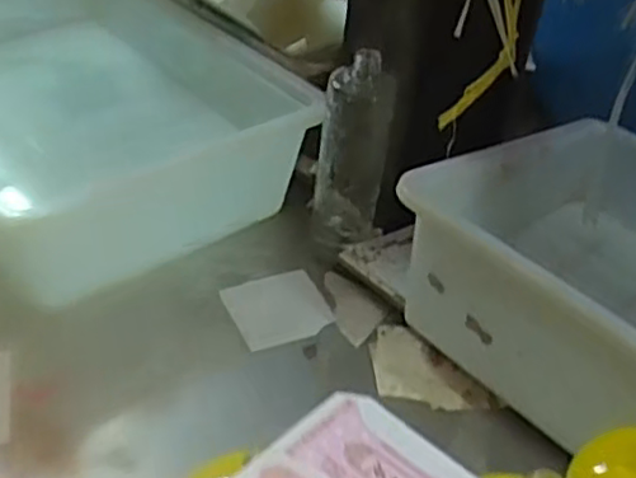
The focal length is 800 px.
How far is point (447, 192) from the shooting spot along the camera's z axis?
72.8 cm

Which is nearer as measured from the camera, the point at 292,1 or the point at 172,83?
the point at 172,83

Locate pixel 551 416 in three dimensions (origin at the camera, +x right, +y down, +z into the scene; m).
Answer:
(0.202, 0.153, 0.688)

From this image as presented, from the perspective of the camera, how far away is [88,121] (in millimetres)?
966

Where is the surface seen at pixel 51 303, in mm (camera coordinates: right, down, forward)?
(-258, 62, 778)

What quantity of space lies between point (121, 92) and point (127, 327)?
1.128ft

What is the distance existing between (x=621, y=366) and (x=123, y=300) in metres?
0.47

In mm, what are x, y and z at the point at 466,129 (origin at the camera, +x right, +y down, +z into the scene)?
(182, -135, 977)

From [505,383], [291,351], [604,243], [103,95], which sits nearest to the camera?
[505,383]

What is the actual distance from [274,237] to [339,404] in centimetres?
50.5

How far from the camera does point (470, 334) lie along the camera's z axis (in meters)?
0.73

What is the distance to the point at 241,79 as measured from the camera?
958mm

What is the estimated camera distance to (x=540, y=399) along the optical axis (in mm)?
691

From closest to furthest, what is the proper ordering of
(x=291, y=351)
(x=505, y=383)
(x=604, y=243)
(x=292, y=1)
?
(x=505, y=383) < (x=291, y=351) < (x=604, y=243) < (x=292, y=1)

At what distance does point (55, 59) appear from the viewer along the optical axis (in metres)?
1.02

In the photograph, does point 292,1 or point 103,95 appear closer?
point 103,95

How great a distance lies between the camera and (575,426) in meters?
0.67

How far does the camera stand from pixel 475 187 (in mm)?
772

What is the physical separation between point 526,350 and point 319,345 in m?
0.22

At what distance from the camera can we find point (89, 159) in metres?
0.93

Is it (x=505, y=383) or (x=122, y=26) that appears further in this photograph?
(x=122, y=26)

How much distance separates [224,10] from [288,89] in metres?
0.16

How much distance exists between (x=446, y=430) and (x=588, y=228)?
10.59 inches
